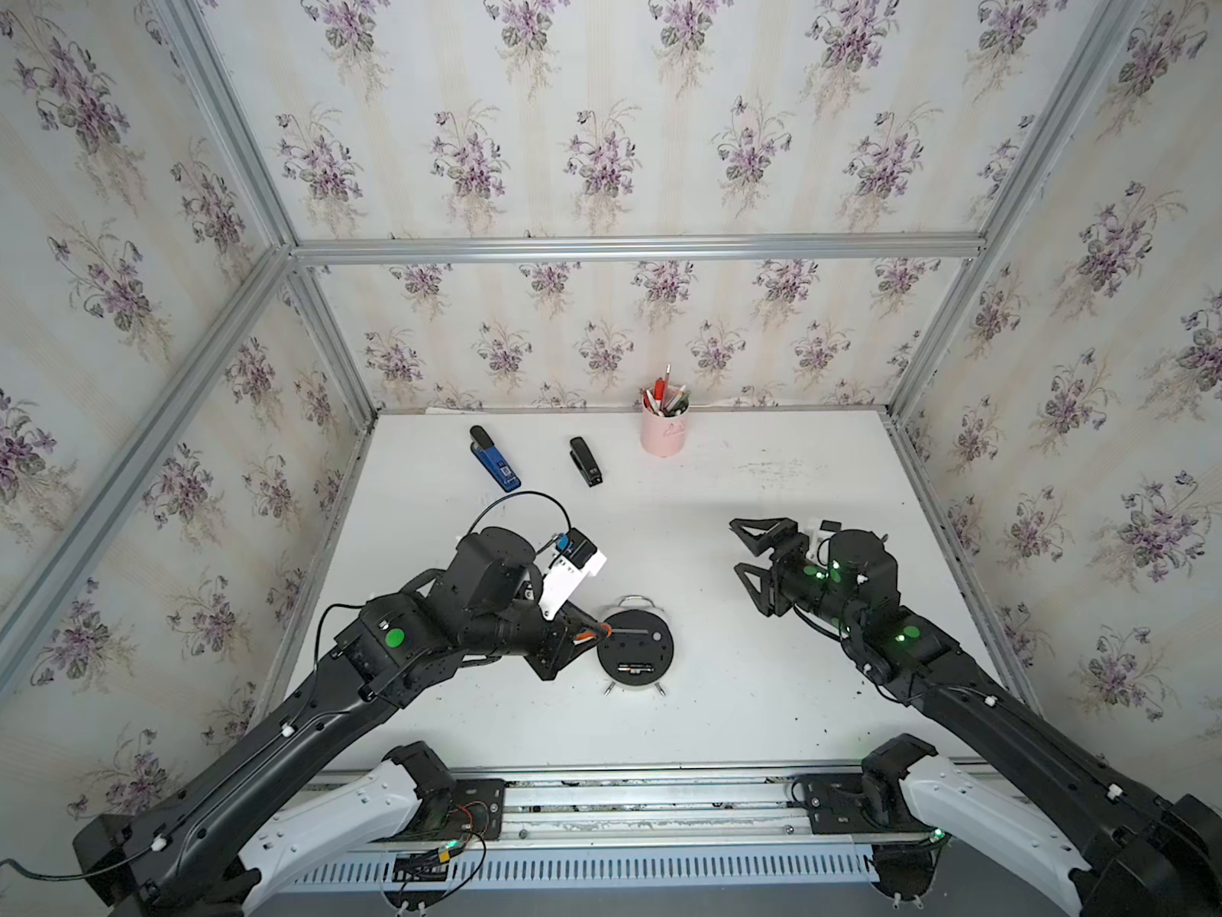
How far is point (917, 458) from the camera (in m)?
1.209
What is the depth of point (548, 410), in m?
1.263
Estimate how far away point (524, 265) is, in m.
1.020
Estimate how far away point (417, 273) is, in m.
1.023
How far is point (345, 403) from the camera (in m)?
1.200
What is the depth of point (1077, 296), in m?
0.818
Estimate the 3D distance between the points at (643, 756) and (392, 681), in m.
0.484
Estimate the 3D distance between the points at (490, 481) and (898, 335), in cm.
87.6
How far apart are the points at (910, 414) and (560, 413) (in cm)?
78.5
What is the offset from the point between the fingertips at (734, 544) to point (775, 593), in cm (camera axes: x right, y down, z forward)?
3.5, 5.0, -8.1
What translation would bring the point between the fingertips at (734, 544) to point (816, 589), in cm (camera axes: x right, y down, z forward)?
7.1, 3.6, -12.3
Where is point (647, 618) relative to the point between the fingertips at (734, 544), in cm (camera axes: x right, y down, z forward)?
-11.7, 13.2, 9.7
